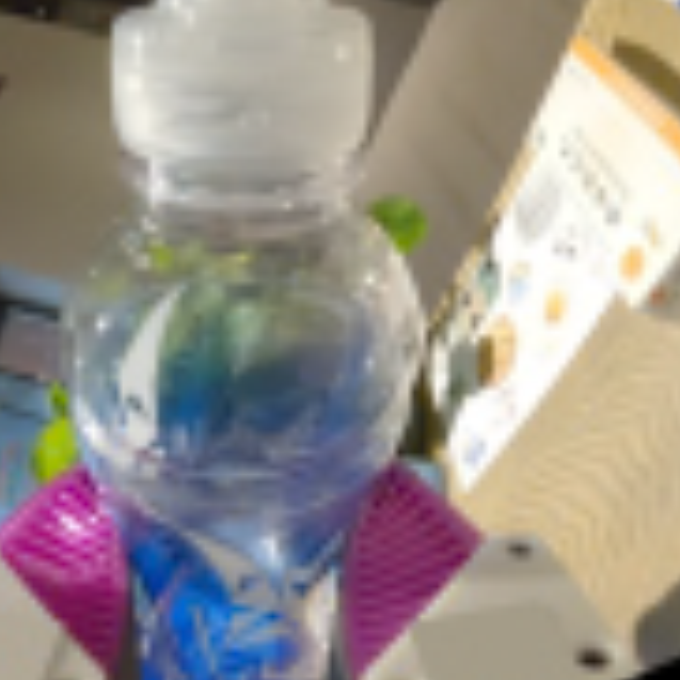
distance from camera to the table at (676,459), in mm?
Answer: 288 mm
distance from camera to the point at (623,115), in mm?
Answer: 291 mm
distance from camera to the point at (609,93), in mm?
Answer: 303 mm
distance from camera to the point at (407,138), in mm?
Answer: 1241 mm
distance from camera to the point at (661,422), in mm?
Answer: 304 mm
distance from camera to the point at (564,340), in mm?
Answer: 396 mm
